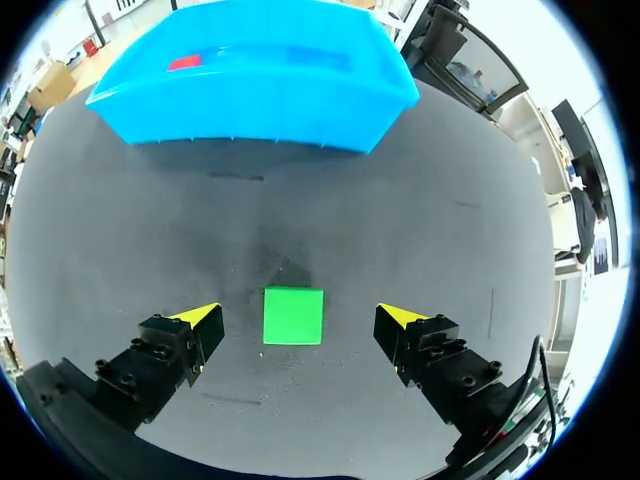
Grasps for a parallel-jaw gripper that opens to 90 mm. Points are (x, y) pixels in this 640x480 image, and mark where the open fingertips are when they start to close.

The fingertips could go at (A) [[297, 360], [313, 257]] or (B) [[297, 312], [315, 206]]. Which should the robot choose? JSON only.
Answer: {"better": "A", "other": "finger_hits_object"}

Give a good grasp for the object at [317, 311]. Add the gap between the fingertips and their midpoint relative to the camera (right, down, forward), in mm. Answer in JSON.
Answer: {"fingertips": [[246, 308], [334, 309]], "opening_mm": 52, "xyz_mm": [-10, 44, 115]}

